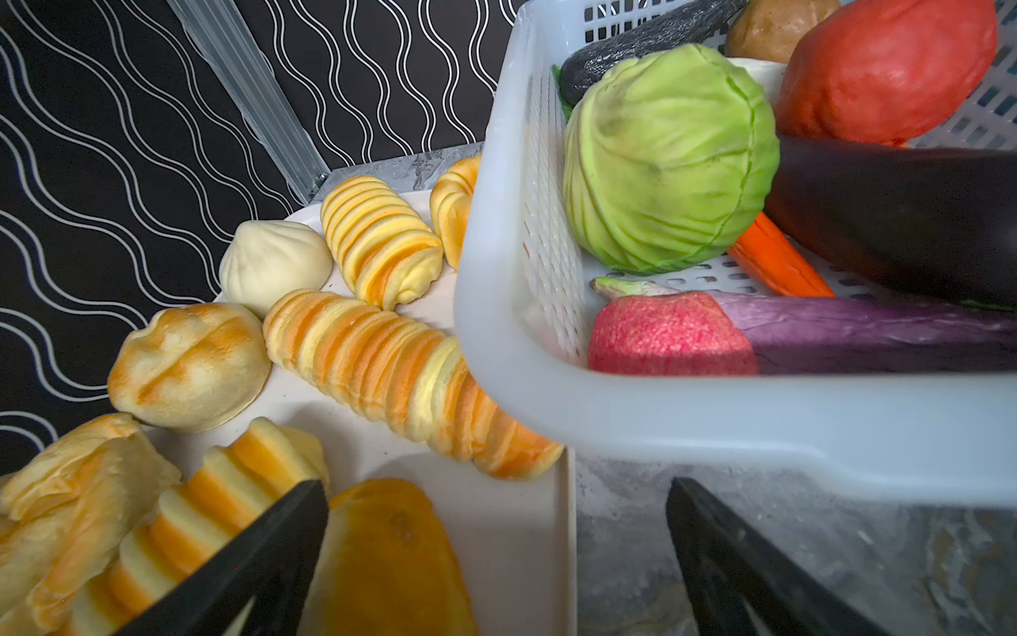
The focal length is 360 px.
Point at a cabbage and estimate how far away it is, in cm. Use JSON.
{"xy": [672, 149], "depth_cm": 14.3}
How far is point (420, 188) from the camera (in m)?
0.348
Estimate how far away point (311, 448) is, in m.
0.159
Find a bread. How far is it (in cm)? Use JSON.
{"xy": [192, 367], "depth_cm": 19.0}
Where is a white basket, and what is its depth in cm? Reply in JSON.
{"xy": [916, 438], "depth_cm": 5.2}
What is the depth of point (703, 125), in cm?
14.1
